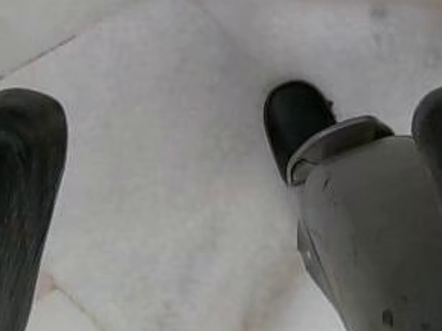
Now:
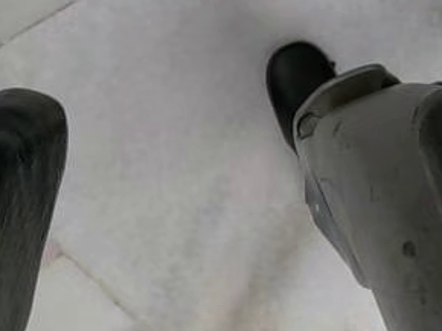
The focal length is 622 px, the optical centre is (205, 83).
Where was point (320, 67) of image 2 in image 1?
[318, 107]
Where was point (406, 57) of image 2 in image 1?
[402, 99]
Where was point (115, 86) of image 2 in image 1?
[113, 120]
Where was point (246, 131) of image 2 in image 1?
[242, 169]
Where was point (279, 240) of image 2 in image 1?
[273, 278]
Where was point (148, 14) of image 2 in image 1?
[148, 50]
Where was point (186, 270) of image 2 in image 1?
[180, 307]
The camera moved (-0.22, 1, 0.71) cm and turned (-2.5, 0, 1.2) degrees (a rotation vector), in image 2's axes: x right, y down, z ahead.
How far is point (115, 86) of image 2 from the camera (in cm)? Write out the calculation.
Same point in image 1: (113, 120)
Lens distortion: small
Without the rotation = (113, 120) rotated by (2.5, 0, -1.2) degrees = (114, 95)
Disparity in y = 95 − 86 = 9 px, too small to triangulate
Estimated depth ≈ 62.3 cm
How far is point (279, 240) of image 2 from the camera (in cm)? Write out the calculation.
Same point in image 1: (273, 278)
Lens distortion: small
Without the rotation = (273, 278) rotated by (2.5, 0, -1.2) degrees = (276, 247)
Disparity in y = 247 − 240 = 7 px, too small to triangulate
Estimated depth ≈ 63.2 cm
